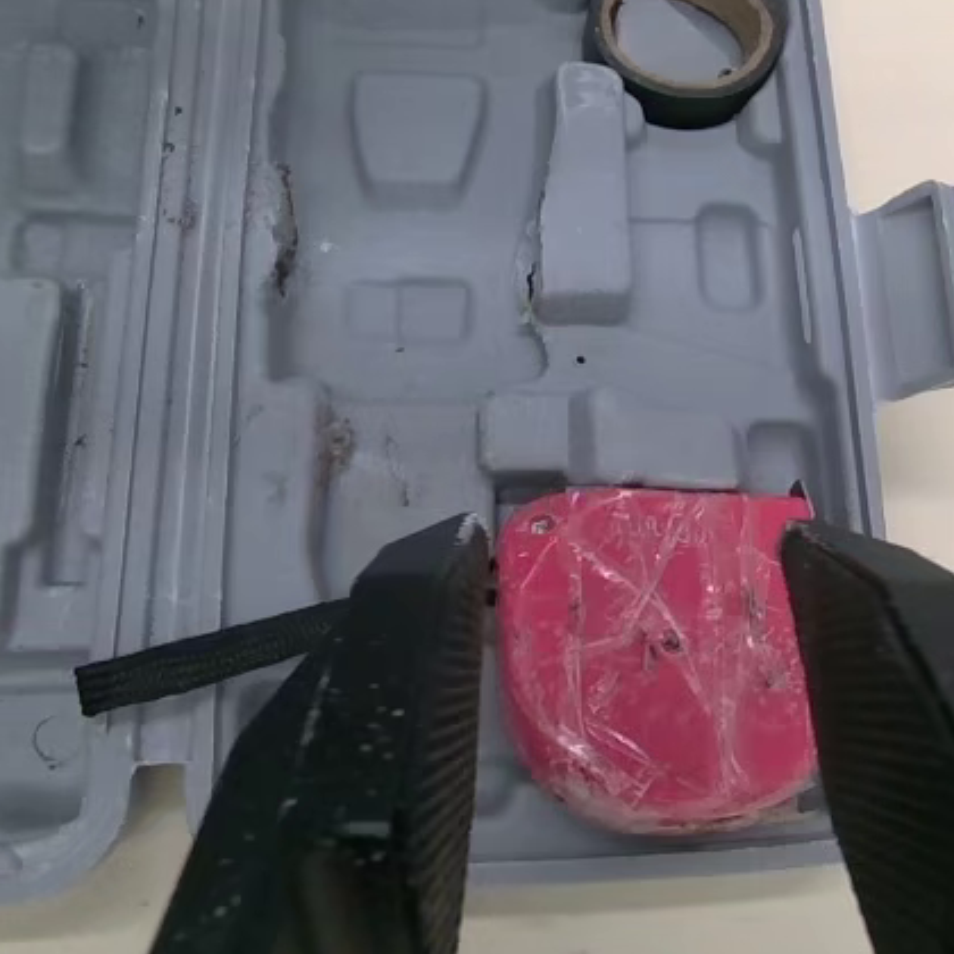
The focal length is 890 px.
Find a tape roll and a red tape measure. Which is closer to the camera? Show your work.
Tape roll: pixel (682, 19), depth ≈ 20.0 cm
Red tape measure: pixel (648, 653), depth ≈ 14.7 cm
Comparison: 14.7 < 20.0
Closer: red tape measure
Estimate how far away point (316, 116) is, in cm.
18.4
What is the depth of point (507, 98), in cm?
19.0
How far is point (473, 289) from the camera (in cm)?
17.9
